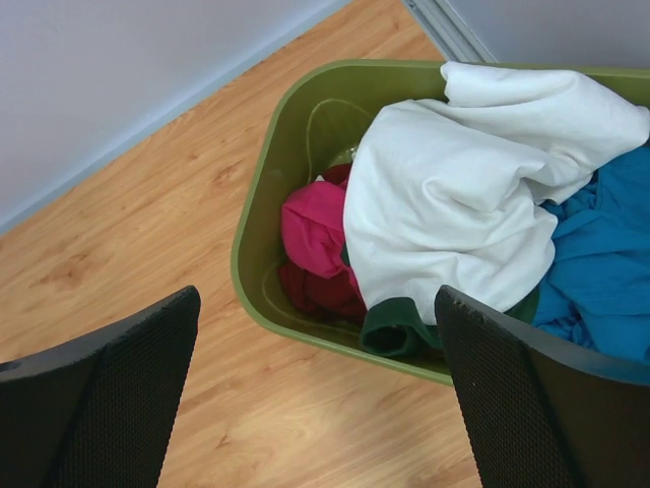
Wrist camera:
Where should a robot be, left or right of the blue cloth at column 600, row 264, to pull it away from the side edge of the picture it's nearest?
Answer: Left.
If the tee at column 447, row 214 were pushed directly away from the centre of the photo, which way would it move in the image, left or right?
Answer: Right.
